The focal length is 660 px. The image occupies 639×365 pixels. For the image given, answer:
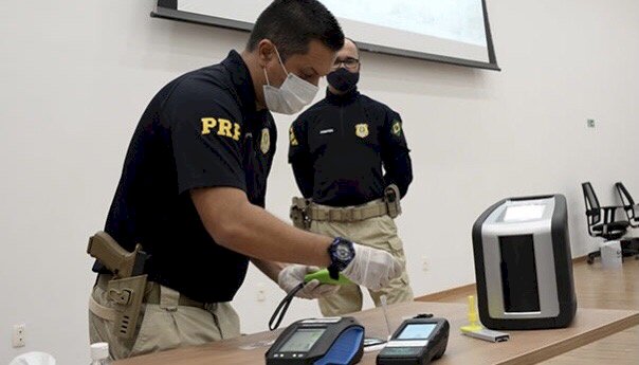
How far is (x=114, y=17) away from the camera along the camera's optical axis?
3.35m

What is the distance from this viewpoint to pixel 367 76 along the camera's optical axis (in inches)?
184

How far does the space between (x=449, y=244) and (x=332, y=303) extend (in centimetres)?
290

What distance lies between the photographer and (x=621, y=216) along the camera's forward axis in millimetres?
7598

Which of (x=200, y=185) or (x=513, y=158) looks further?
(x=513, y=158)

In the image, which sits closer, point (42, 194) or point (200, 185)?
point (200, 185)

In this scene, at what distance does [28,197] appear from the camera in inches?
118

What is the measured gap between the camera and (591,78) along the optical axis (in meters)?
7.38

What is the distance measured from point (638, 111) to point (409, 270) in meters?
4.86

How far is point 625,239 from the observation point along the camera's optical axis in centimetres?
680

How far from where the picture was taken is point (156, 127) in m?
1.31

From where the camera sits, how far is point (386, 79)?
4809 mm

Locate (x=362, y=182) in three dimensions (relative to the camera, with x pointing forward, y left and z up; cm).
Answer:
(268, -17, 0)

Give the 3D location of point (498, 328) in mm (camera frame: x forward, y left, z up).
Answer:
(1280, -347, -283)

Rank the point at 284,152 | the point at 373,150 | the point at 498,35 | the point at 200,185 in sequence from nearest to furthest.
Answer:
the point at 200,185 < the point at 373,150 < the point at 284,152 < the point at 498,35

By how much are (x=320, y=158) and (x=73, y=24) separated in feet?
4.69

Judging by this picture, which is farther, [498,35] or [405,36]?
[498,35]

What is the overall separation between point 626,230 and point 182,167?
639 cm

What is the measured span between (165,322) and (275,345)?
1.19 feet

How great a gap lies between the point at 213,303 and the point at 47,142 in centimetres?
203

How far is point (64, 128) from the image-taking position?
3145 millimetres

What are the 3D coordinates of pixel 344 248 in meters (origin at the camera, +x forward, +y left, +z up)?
(1.24, -0.05, -0.12)

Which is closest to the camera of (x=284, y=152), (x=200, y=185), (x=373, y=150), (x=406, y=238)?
(x=200, y=185)
